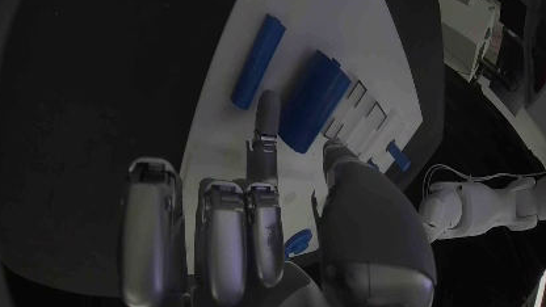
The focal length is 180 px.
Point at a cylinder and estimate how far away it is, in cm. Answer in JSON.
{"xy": [315, 96], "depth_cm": 11.8}
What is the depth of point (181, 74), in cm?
9.9
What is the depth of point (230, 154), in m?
0.148
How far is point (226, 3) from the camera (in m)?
0.086
